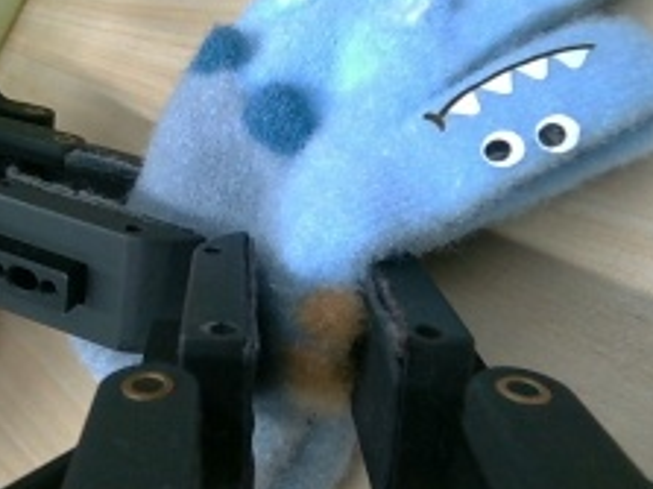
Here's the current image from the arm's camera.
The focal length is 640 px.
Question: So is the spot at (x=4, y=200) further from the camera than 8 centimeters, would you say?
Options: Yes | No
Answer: Yes

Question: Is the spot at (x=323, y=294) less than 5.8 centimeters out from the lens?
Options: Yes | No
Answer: No

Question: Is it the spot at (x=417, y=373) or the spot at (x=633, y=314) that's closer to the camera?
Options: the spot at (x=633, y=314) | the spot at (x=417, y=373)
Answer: the spot at (x=417, y=373)

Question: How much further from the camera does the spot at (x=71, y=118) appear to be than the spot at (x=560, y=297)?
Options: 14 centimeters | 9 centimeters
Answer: 9 centimeters

